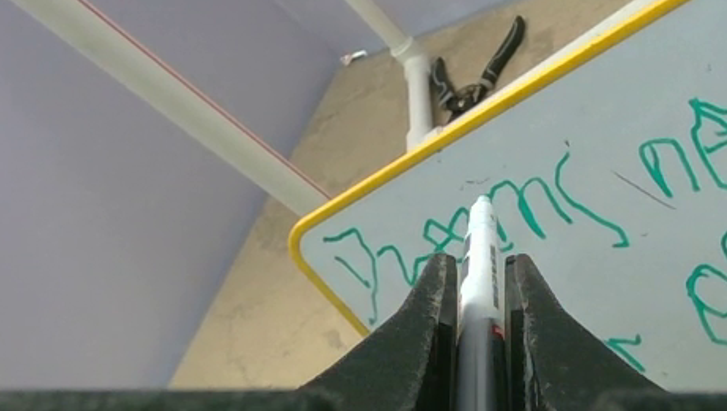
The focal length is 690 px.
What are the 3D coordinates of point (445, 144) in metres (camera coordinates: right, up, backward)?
(0.038, 0.028, -0.313)

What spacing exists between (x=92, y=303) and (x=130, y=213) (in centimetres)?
11.4

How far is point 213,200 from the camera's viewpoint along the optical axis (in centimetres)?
96.5

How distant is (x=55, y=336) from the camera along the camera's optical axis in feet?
2.724

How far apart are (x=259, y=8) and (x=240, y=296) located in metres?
0.436

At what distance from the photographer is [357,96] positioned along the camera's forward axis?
97.0 cm

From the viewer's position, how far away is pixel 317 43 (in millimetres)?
1102

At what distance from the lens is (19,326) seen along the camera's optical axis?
2.661ft

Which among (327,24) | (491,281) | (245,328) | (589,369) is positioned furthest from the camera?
(327,24)

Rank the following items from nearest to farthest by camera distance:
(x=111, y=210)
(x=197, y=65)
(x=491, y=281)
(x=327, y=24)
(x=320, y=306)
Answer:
(x=491, y=281), (x=320, y=306), (x=111, y=210), (x=197, y=65), (x=327, y=24)

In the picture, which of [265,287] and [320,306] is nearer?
[320,306]

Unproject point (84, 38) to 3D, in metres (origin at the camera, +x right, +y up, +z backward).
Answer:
(-0.153, 0.094, -0.414)

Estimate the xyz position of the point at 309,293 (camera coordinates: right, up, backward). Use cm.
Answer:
(-5.4, -9.4, -75.7)

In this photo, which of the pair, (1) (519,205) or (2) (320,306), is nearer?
(1) (519,205)

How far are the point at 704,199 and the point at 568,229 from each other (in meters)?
0.063

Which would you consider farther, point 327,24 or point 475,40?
point 327,24

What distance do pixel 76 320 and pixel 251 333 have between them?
0.667 feet

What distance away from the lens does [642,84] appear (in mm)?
268

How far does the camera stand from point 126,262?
88.7 centimetres

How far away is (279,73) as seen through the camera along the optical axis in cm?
105.4

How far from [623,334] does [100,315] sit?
0.684 m

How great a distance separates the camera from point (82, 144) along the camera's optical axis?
0.872 meters

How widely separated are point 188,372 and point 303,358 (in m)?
0.221
